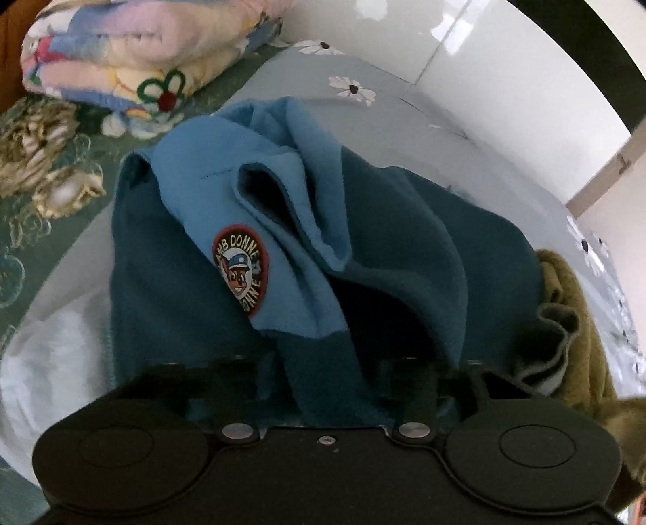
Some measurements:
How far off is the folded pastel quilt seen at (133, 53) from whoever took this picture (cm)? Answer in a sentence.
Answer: Along the camera's viewing axis, the folded pastel quilt seen at (133, 53) is 27.2 cm out.
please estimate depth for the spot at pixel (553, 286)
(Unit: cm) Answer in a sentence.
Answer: The spot at pixel (553, 286) sits 22.6 cm from the camera.
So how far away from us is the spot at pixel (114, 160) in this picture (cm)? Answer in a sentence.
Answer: The distance from the camera to the spot at pixel (114, 160) is 32.0 cm.
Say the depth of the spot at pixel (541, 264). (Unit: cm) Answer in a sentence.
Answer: The distance between the lens and the spot at pixel (541, 264) is 25.8 cm.
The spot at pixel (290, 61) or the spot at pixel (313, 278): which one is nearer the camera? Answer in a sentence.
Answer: Looking at the spot at pixel (290, 61) and the spot at pixel (313, 278), the camera sits closer to the spot at pixel (313, 278).
